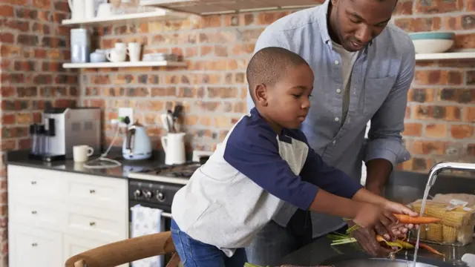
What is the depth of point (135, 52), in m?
3.506
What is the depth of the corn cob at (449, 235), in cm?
147.9
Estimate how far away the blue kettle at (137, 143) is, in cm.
343.2
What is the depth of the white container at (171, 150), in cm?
328.3
